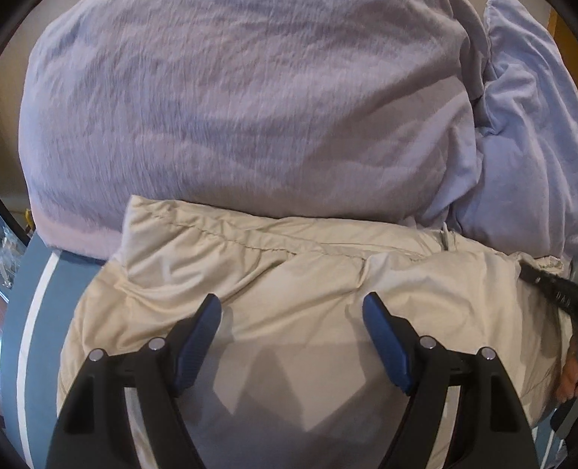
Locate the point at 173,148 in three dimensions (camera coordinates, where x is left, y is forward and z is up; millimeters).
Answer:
(81, 140, 60)

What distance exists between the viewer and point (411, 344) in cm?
7.3

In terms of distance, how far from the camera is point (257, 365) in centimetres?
10.3

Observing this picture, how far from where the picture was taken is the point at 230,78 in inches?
4.57

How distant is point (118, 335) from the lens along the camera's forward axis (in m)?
0.098

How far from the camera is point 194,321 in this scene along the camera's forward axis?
8.7 cm

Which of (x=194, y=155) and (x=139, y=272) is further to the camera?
(x=194, y=155)

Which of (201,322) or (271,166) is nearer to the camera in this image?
(201,322)

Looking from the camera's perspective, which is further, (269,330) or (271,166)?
(271,166)

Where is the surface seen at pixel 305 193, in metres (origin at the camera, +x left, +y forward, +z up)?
(-0.012, 0.169, 0.030)

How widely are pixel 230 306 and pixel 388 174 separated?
0.492 ft

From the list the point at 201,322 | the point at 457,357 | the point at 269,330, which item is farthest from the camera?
the point at 269,330

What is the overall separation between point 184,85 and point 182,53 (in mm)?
24

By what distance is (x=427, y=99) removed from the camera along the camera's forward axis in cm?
14.5

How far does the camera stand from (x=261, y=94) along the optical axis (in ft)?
0.403

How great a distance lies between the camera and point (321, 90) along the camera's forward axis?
0.121 m

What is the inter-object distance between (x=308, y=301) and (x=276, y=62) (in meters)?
0.144

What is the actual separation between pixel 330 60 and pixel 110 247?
0.277 meters

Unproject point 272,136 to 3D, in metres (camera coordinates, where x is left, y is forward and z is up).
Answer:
(0.010, 0.137, 0.062)

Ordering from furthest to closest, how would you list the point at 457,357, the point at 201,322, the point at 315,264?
the point at 315,264, the point at 201,322, the point at 457,357

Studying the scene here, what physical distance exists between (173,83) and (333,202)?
148mm

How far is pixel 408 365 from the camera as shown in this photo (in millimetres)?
65

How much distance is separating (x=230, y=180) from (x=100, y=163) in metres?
0.123
